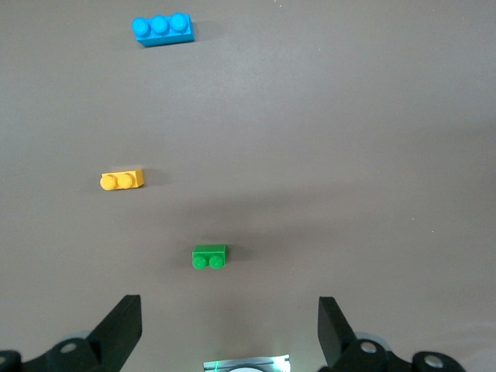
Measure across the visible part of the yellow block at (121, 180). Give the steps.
Actual size: about 7.5 cm
Edges: (100, 183), (143, 177)
Apparent size = sqrt((143 - 100)^2 + (183 - 177)^2) = 43 px
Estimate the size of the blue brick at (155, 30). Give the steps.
Actual size: about 9.6 cm
Edges: (134, 33), (192, 25)
Apparent size = sqrt((192 - 134)^2 + (33 - 25)^2) = 59 px
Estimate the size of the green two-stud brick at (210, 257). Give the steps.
Actual size: about 6.3 cm
Edges: (192, 257), (225, 257)
Apparent size = 225 - 192 = 33 px
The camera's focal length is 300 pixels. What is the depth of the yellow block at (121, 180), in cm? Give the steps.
Depth = focal length * actual size / apparent size = 300 * 7.5 / 43 = 52.3 cm
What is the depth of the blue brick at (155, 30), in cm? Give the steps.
Depth = focal length * actual size / apparent size = 300 * 9.6 / 59 = 48.8 cm
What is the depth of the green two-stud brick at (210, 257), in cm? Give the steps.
Depth = focal length * actual size / apparent size = 300 * 6.3 / 33 = 57.3 cm
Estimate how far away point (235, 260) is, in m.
0.624
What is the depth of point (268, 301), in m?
0.644
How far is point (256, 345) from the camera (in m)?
0.666
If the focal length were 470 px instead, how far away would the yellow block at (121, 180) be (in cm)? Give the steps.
Depth = focal length * actual size / apparent size = 470 * 7.5 / 43 = 82.0 cm
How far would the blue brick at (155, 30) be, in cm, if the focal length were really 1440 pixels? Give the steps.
Depth = focal length * actual size / apparent size = 1440 * 9.6 / 59 = 234.3 cm
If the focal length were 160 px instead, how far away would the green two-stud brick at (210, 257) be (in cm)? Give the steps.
Depth = focal length * actual size / apparent size = 160 * 6.3 / 33 = 30.5 cm
